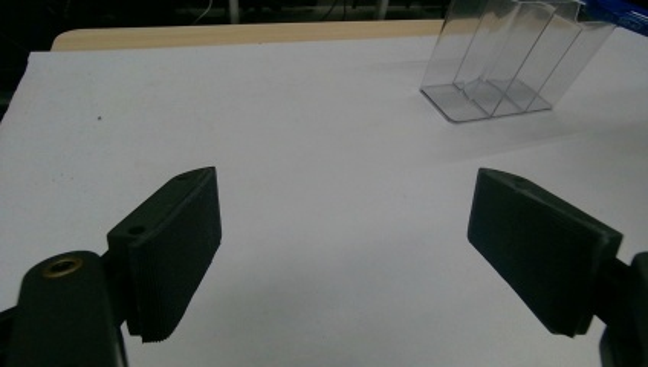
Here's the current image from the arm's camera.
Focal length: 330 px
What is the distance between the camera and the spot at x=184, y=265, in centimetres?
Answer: Around 8 centimetres.
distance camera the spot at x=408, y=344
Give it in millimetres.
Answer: Around 160 millimetres.
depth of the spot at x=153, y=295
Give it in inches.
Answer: Around 3 inches.
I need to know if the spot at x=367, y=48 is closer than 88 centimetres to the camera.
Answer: Yes.
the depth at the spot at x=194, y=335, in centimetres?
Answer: Around 15 centimetres.
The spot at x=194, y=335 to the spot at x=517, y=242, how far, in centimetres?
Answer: Around 14 centimetres.
